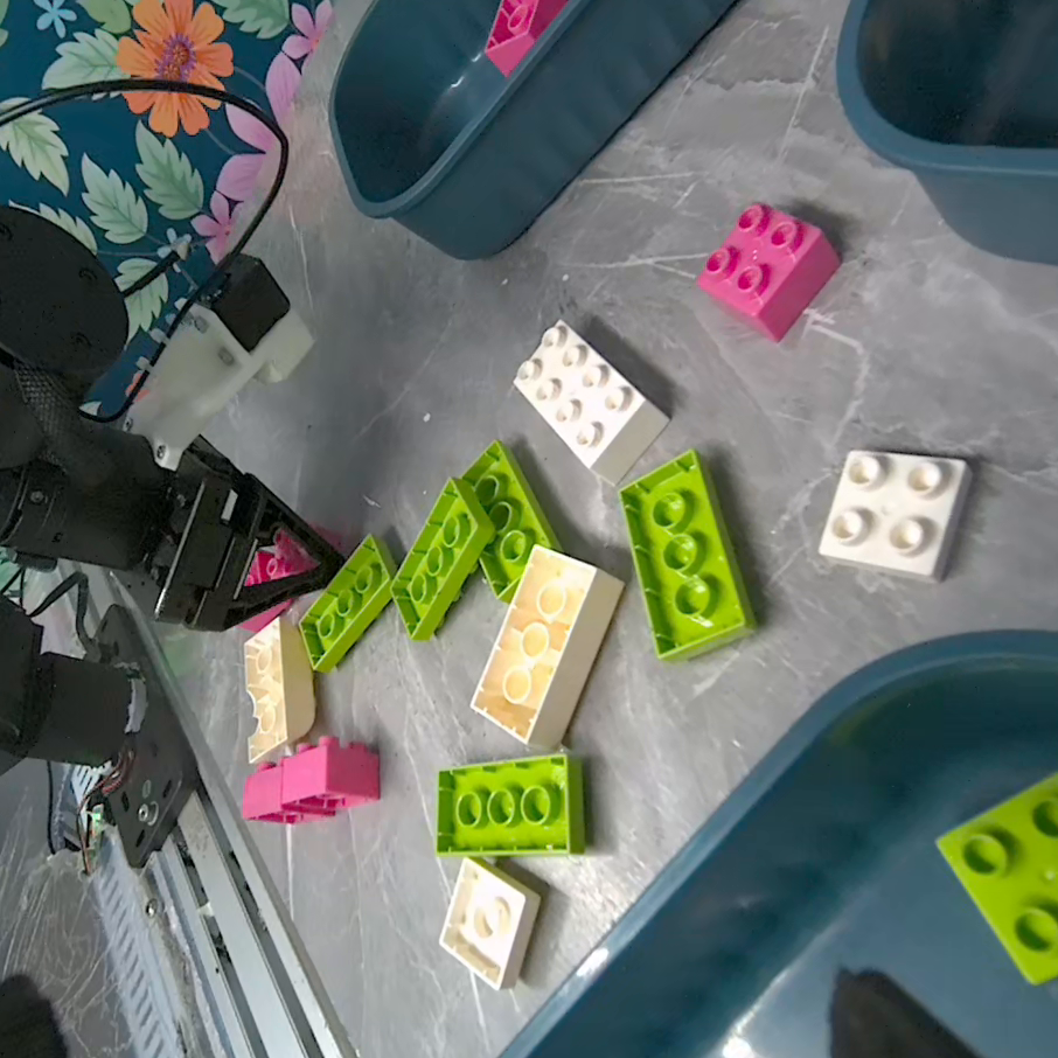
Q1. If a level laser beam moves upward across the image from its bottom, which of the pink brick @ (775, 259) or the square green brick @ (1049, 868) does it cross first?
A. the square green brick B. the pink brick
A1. A

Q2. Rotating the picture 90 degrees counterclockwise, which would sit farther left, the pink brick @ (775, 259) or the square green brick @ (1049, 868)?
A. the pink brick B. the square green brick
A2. A

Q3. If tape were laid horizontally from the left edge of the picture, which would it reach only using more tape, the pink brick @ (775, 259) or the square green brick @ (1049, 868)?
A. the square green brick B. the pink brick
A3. A

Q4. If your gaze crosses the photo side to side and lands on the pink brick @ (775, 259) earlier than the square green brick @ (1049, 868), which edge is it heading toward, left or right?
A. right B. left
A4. A

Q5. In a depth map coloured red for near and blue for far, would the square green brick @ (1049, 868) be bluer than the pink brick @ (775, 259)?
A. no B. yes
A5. A

